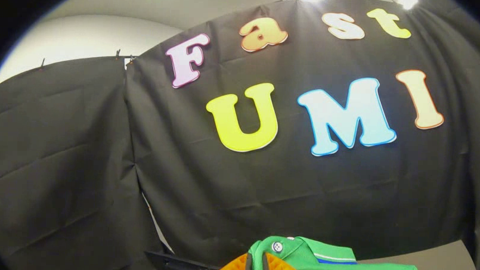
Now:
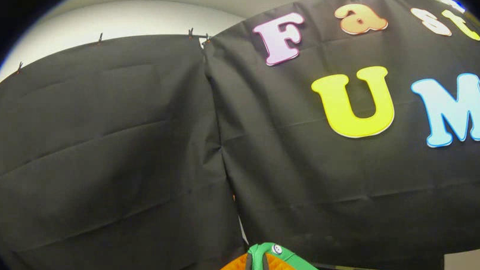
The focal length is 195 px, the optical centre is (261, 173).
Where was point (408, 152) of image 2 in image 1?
[295, 162]
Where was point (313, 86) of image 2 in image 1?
[207, 107]
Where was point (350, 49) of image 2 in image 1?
[245, 67]
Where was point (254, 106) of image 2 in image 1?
[160, 126]
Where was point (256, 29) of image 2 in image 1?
[168, 52]
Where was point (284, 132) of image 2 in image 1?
[183, 149]
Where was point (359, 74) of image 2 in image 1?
[247, 93]
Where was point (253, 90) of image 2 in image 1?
[160, 111]
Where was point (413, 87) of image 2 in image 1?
[300, 100]
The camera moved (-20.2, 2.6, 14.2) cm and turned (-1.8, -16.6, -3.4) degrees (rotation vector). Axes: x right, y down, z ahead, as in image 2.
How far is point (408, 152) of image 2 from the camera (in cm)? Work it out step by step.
Same point in image 1: (295, 162)
Lens distortion: too large to triangulate
Depth ≈ 60.9 cm
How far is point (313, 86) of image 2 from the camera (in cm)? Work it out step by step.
Same point in image 1: (207, 107)
Lens distortion: too large to triangulate
Depth ≈ 74.7 cm
